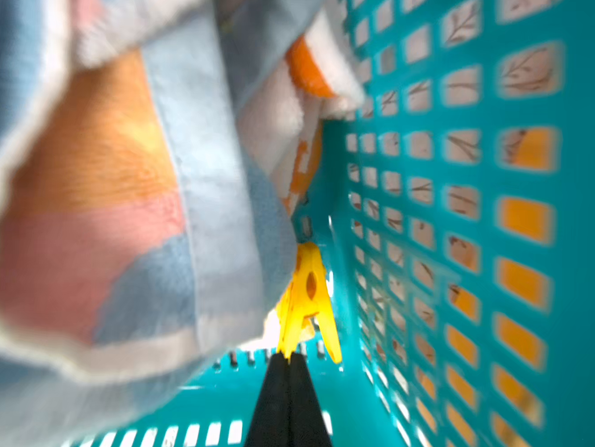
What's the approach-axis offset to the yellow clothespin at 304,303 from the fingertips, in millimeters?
Approx. 32 millimeters.
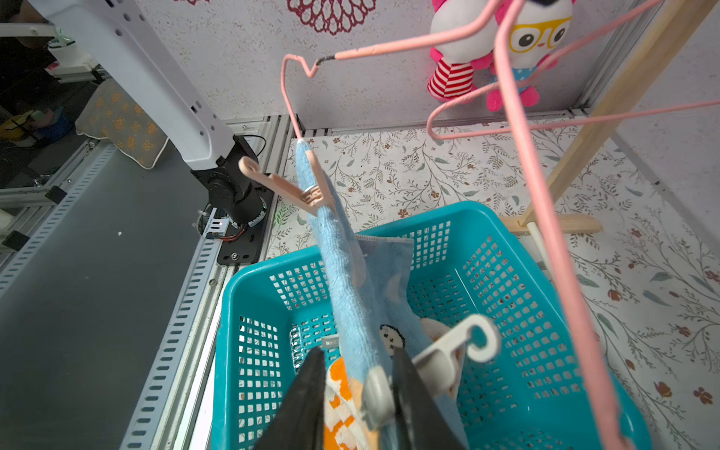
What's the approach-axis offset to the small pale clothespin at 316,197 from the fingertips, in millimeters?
Approx. 91 millimeters.
